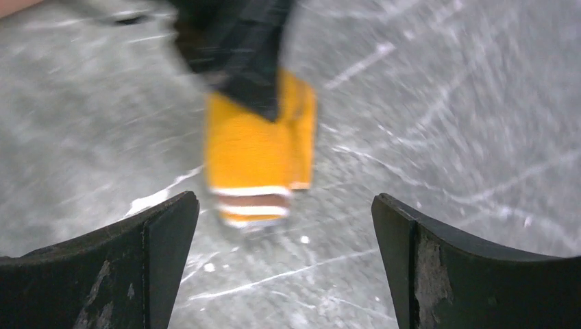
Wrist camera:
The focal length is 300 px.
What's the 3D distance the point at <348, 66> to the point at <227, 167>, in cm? About 18.3 centimeters
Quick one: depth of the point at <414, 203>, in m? About 0.322 meters
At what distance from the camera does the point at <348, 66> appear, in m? About 0.326 meters
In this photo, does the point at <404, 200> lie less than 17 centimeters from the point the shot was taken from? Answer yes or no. No
